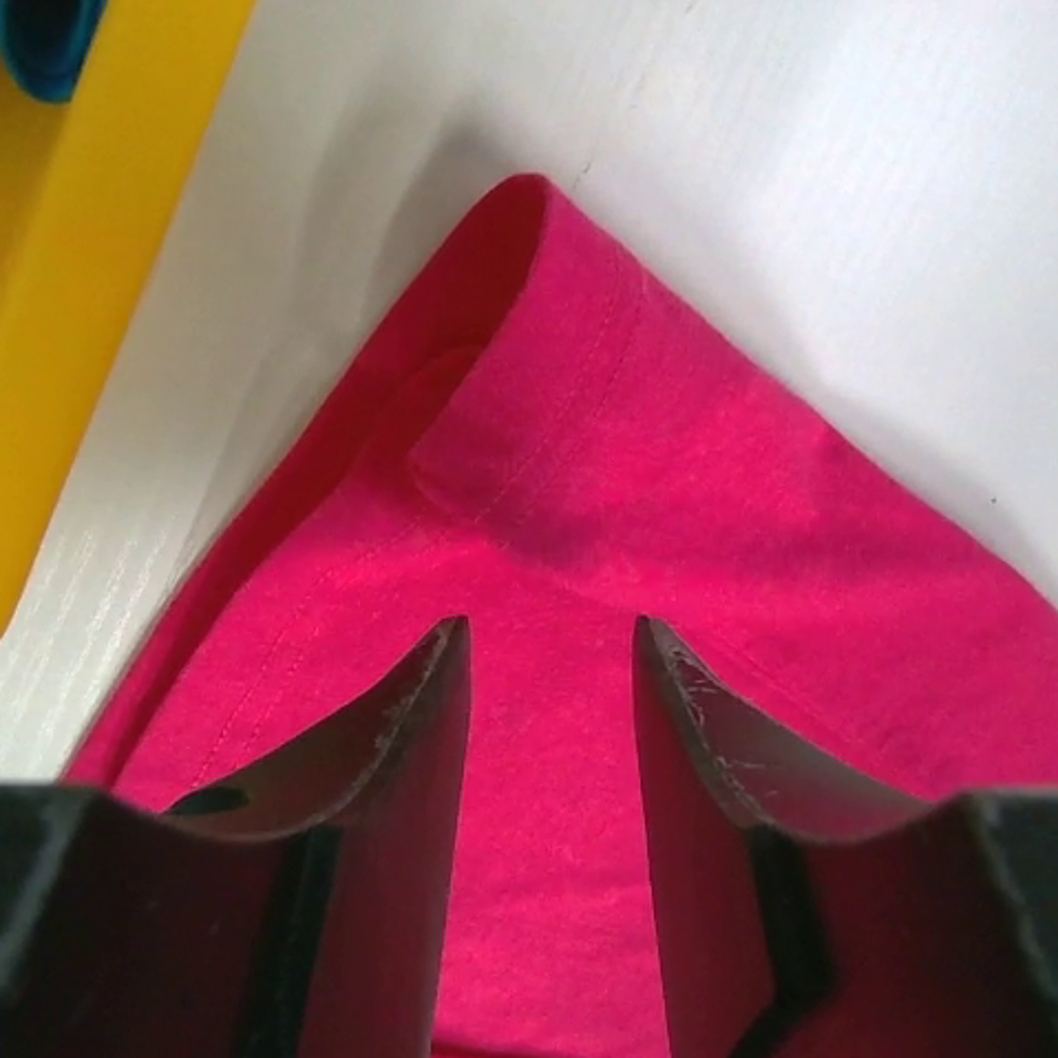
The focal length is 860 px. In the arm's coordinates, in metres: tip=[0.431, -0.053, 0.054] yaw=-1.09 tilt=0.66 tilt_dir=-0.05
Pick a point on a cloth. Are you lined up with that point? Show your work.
Cloth: pixel (548, 458)
Going straight down, the gripper lands at: (486, 558)
Error right in the image ≈ 0.005 m
Error up in the image ≈ 0.028 m
Image right, in the arm's axes = (cos(yaw), sin(yaw)) = (cos(-1.09), sin(-1.09)) = (0.462, -0.887)
Image up, in the arm's axes = (-sin(yaw), cos(yaw)) = (0.887, 0.462)
Move = error right · image right + error up · image up = 0.005 · (0.462, -0.887) + 0.028 · (0.887, 0.462) = (0.027, 0.009) m
Target = tip + move = (0.431, -0.053) + (0.027, 0.009) = (0.458, -0.044) m
Length of the move = √(0.027² + 0.009²) = 0.028 m
Lined up (within 0.02 m)? 0.028 ≥ 0.02, so no
